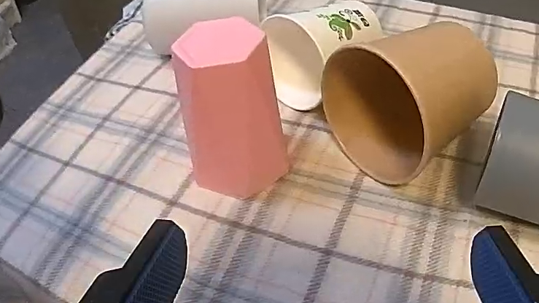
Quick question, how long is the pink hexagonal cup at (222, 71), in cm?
11
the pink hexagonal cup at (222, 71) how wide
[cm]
5
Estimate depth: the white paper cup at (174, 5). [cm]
34
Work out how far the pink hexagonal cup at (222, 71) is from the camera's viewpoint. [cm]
22
